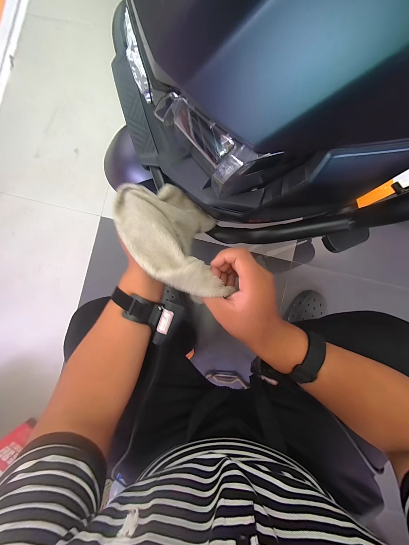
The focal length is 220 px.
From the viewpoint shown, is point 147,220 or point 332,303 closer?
point 147,220

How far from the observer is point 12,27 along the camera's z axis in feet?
3.468

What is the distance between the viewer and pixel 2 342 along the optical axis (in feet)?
3.362

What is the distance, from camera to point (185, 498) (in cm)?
22.5

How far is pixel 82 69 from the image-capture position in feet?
3.270

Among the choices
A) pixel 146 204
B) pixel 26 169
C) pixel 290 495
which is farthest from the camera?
pixel 26 169

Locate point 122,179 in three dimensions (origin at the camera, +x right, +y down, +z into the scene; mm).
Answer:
(-197, -224, 532)

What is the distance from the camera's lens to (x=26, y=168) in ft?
3.266

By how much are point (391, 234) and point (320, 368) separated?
112.8 cm

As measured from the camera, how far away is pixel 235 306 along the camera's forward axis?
0.907 ft

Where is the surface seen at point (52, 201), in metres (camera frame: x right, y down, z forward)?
(-0.685, -0.323, 0.994)

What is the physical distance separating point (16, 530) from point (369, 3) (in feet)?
2.417

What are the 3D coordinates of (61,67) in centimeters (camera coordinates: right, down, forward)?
(-65.7, -94.2, 101.0)

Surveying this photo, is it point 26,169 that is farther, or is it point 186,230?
point 26,169

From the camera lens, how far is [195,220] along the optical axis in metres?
0.368

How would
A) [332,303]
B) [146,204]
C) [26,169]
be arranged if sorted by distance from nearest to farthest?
[146,204] < [332,303] < [26,169]

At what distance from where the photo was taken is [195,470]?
258mm

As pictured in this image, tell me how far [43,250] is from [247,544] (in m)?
1.185

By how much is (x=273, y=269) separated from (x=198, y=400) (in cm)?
58.7

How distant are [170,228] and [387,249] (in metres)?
1.206

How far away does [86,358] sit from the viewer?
0.302 m

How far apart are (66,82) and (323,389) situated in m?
1.461

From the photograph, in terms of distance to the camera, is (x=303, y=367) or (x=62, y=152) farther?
(x=62, y=152)
